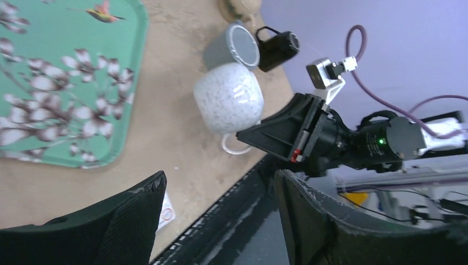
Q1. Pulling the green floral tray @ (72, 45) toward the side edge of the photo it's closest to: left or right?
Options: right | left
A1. left

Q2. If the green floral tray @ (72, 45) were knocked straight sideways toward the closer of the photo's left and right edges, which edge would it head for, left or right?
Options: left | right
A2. left

